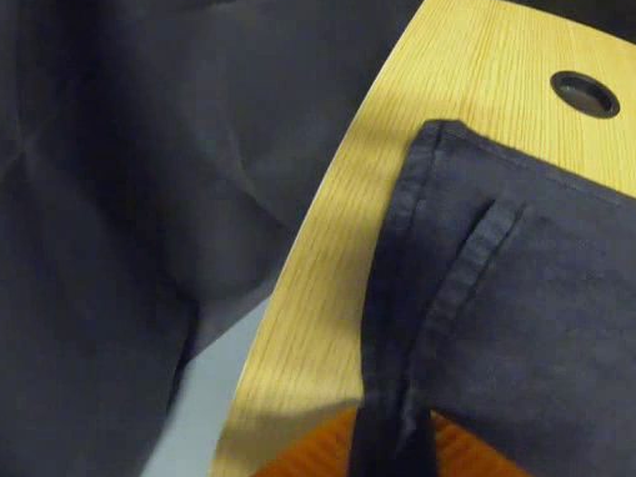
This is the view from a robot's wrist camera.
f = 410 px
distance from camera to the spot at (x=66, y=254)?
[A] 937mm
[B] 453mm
[B]
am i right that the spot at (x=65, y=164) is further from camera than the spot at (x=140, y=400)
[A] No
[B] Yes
[A]
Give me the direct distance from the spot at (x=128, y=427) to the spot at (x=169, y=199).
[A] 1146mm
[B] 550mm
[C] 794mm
[B]
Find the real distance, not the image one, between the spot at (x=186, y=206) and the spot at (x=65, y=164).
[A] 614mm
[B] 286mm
[B]
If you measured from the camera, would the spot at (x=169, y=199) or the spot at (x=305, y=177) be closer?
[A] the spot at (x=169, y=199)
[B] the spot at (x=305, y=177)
[A]
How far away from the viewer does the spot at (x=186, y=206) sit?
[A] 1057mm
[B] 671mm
[B]
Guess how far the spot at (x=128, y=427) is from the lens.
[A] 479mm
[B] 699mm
[B]
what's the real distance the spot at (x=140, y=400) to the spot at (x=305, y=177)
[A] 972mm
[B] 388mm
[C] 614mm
[C]
